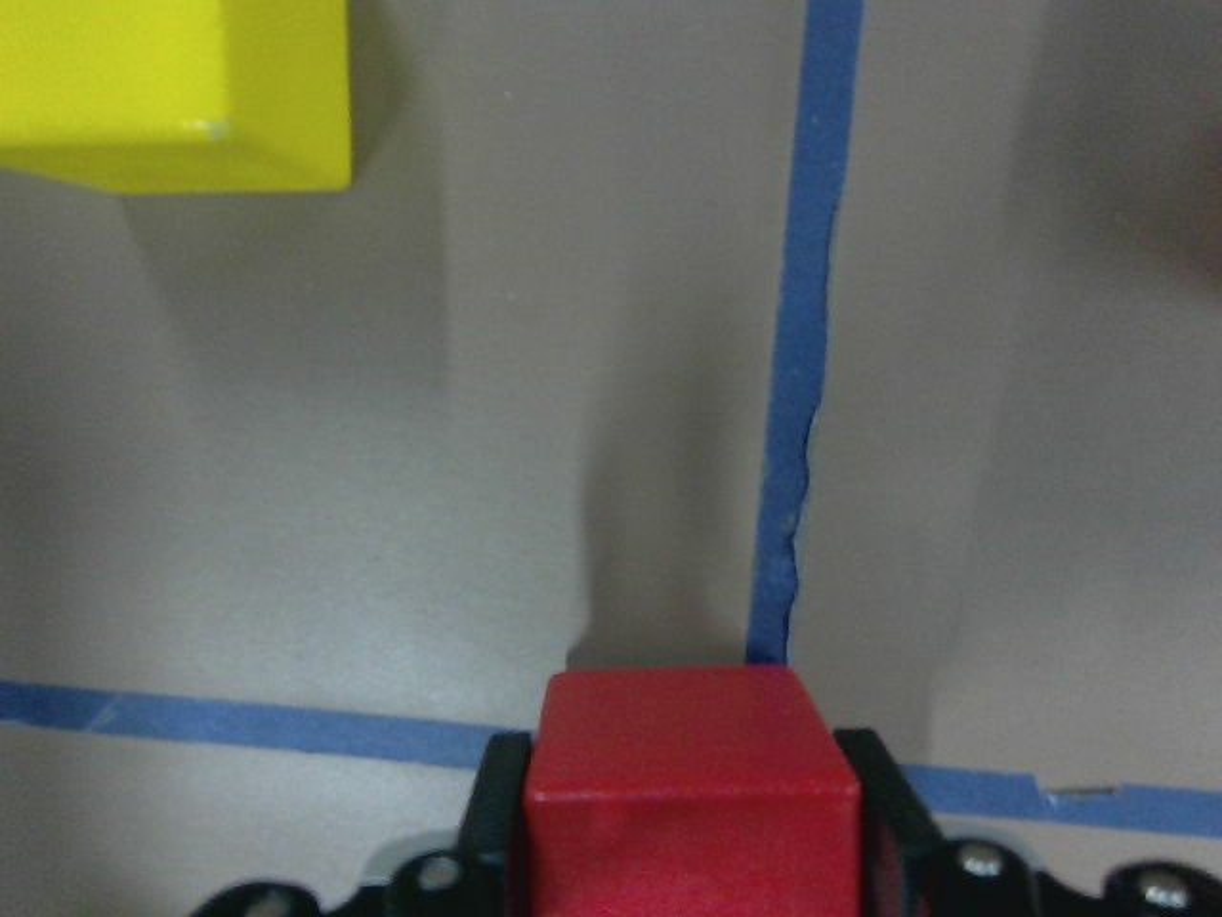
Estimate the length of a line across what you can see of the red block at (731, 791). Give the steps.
True size ≈ 4.8 cm
Edge pixels: (526, 791), (858, 791)
Size in pixels = 858 - 526 = 332 px
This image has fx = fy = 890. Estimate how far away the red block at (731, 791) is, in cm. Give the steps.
Distance from the camera = focal length · true size / size in pixels = 890 · 4.8 / 332 = 12.9 cm
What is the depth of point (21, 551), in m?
0.185
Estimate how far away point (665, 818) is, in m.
0.129
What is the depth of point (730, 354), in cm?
16.8
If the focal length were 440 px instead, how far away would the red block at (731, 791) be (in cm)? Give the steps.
Distance from the camera = focal length · true size / size in pixels = 440 · 4.8 / 332 = 6.4 cm
